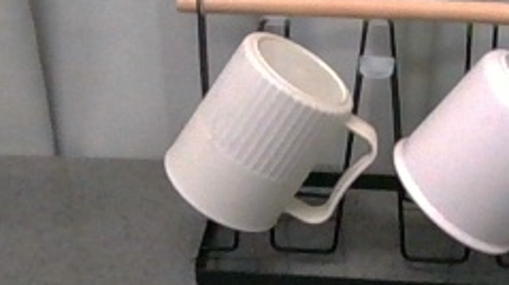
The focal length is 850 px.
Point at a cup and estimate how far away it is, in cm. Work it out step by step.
Pixel: (273, 111)
Edge pixels: (222, 225), (330, 69)
Apparent size = sqrt((330 - 222)^2 + (225 - 69)^2) = 190 px
Actual size: about 11.5 cm
Distance from the camera = focal length * actual size / apparent size = 850 * 11.5 / 190 = 51.4 cm
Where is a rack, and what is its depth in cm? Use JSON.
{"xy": [339, 258], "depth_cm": 58.4}
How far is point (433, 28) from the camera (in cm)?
57.3
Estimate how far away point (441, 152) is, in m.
0.480
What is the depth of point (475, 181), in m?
0.471
